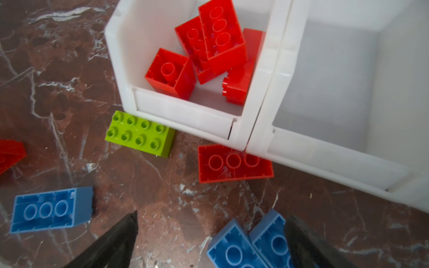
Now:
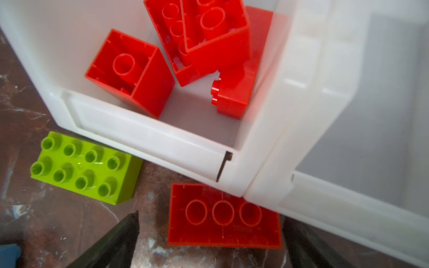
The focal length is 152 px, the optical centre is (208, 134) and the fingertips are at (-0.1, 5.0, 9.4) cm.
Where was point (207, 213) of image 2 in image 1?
[223, 162]
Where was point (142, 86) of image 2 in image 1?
[180, 82]
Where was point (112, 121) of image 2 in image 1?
[161, 104]
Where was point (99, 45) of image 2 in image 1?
[152, 57]
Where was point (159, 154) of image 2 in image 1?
[189, 125]
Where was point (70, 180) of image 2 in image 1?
[131, 139]
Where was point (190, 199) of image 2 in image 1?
[211, 154]
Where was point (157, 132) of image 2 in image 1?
[190, 108]
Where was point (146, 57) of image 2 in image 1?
[181, 64]
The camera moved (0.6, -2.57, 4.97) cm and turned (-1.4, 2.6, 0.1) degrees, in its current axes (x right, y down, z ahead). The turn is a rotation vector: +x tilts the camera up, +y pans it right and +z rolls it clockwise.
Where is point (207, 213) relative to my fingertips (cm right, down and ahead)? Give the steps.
Match in image 1: (223, 162)
Lens distortion: small
Corrected for the turn = (223, 162) rotated by (1.4, -2.6, -0.1) degrees = (216, 158)
Parallax in y = 158 − 213 = -55 px
Pixels from centre = 158 − 134 = 24 px
Depth = (focal length × move down − pixels from centre × move ahead) / parallax = (152 × (-2.57) − 24 × 4.97) / (-55) = (-390.64 − 119.28) / (-55) = -509.92 / (-55) = 9.3 cm
Right of the camera ≈ -0.1 cm
Down from the camera ≈ 4.5 cm
Offset = (right, down, depth) − fingertips = (-0.1, 4.5, 9.3) − (-0.1, 5.0, 9.4) = (0.0, -0.5, -0.1) cm
Between the fingers? yes
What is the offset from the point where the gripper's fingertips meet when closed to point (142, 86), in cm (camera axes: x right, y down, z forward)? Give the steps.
Match in image 1: (180, 82)
Lens distortion: small
Corrected for the turn = (180, 82) rotated by (1.4, -2.6, -0.1) degrees = (172, 77)
Parallax in x = 172 − 142 = 30 px
Pixels from centre = 172 − 208 = -36 px
Depth = (focal length × move right − pixels from centre × move ahead) / parallax = (152 × 0.6 − (-36) × 4.97) / 30 = (91.2 − (-178.92)) / 30 = 270.12 / 30 = 9.0 cm
Right of the camera = (x − centre x) × depth / focal length = (142 − 208) × 9.0 / 152 = -3.9 cm
Down from the camera = (y − centre y) × depth / focal length = (86 − 134) × 9.0 / 152 = -2.8 cm
Offset = (right, down, depth) − fingertips = (-3.9, -2.8, 9.0) − (-0.1, 5.0, 9.4) = (-3.8, -7.8, -0.4) cm
Between the fingers? no
